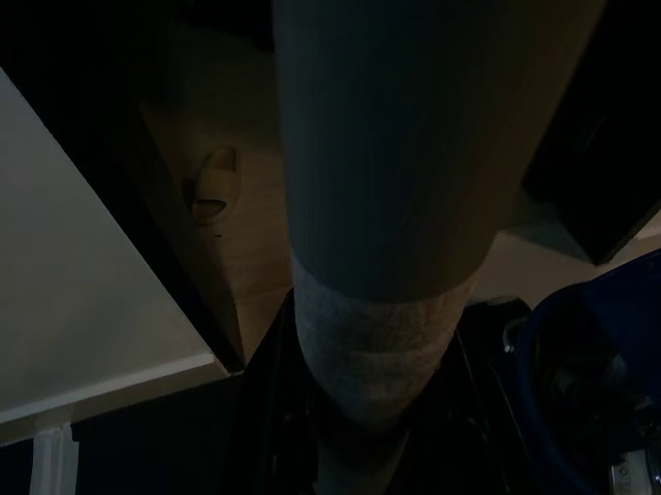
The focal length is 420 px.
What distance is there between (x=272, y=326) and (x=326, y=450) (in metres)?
0.026

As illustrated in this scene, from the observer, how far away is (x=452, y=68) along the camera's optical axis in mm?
41

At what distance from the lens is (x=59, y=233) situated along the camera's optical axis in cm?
37.0

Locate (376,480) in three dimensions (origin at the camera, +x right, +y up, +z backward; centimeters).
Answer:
(0.9, -4.8, -8.6)

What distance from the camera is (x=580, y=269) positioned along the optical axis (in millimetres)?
842

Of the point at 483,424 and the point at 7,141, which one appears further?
the point at 7,141

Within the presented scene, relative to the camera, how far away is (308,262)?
56 mm

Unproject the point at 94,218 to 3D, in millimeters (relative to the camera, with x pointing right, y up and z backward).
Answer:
(-215, 25, -376)

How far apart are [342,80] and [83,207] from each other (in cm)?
38.5

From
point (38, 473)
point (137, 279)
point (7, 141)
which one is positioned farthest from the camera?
point (38, 473)

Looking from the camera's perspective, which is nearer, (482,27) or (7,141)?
(482,27)

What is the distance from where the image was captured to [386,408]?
6.9cm

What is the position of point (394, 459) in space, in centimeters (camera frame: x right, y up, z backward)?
(1.2, -4.2, -8.2)

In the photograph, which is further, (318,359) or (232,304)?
(232,304)

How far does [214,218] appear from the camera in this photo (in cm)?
86.6

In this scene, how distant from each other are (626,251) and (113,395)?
0.976m

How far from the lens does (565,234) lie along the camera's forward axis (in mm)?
873

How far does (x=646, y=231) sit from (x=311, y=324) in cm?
97.6

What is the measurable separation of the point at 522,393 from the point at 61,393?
0.624m

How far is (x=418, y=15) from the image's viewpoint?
0.127 feet

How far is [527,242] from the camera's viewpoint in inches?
33.78

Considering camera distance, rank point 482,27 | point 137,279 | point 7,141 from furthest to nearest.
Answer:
point 137,279 → point 7,141 → point 482,27
